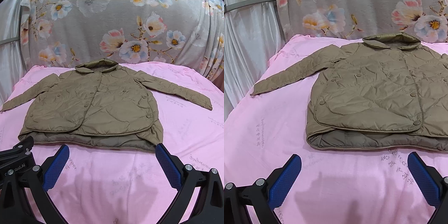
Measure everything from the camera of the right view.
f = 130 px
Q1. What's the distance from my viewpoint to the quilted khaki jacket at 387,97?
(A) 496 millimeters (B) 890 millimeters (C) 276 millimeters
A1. C

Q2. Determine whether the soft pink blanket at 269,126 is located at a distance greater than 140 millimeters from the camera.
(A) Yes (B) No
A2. A

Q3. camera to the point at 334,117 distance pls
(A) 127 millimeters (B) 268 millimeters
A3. B

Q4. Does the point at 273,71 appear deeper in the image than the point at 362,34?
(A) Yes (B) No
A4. B

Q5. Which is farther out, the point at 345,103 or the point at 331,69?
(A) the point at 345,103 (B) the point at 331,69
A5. B

